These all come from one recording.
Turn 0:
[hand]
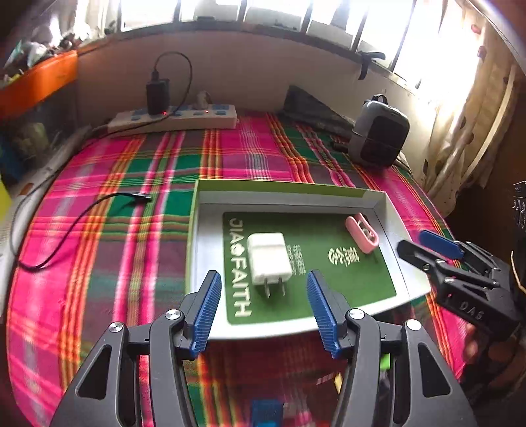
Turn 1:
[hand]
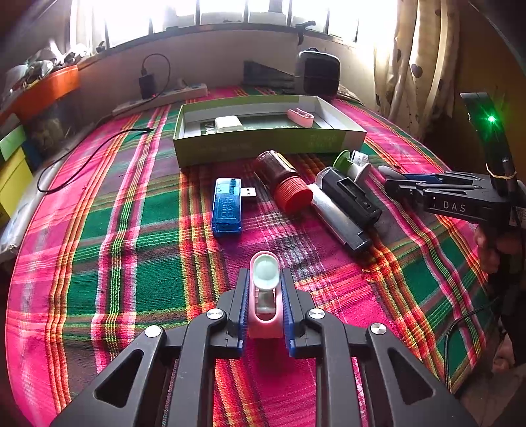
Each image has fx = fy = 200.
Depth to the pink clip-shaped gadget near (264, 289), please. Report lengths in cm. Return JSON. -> {"answer_cm": 10.2}
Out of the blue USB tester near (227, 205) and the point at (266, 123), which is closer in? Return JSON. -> {"answer": "blue USB tester near (227, 205)"}
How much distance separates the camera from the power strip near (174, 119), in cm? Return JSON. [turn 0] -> {"answer_cm": 30.7}
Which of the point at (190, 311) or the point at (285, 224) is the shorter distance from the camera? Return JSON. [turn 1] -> {"answer": "point at (190, 311)"}
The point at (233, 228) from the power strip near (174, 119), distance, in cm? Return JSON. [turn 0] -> {"answer_cm": 25.4}
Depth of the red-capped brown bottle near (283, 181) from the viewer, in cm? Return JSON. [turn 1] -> {"answer_cm": 15.6}
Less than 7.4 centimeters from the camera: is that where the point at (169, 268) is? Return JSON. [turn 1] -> {"answer": false}
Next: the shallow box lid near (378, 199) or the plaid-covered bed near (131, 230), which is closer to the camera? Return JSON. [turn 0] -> {"answer": "plaid-covered bed"}
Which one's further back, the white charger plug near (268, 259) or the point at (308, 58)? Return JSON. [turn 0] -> {"answer": "point at (308, 58)"}
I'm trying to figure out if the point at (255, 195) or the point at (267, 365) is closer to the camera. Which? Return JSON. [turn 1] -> {"answer": "point at (267, 365)"}
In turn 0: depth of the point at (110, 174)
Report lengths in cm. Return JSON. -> {"answer_cm": 22.6}
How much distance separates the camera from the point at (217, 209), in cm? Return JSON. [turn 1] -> {"answer_cm": 14.9}
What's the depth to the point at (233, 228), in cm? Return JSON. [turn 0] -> {"answer_cm": 20.6}
